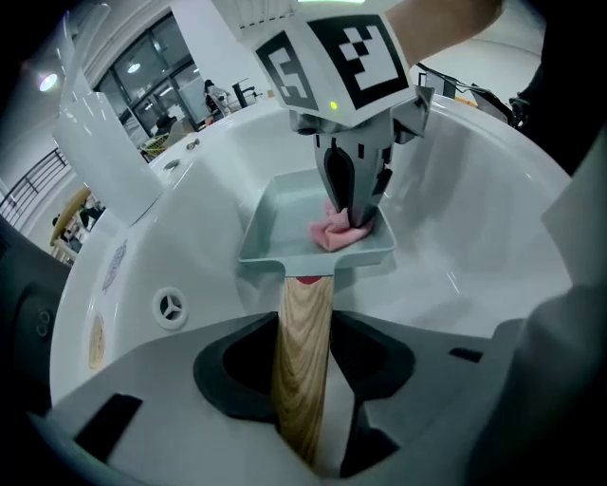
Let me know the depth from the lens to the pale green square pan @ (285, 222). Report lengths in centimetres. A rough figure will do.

21 cm

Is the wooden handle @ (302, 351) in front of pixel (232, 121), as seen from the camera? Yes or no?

yes

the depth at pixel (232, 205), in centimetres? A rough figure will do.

19 cm

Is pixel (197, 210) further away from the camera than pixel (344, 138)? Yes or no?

yes

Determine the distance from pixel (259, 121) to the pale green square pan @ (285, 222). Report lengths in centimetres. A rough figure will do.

20 cm

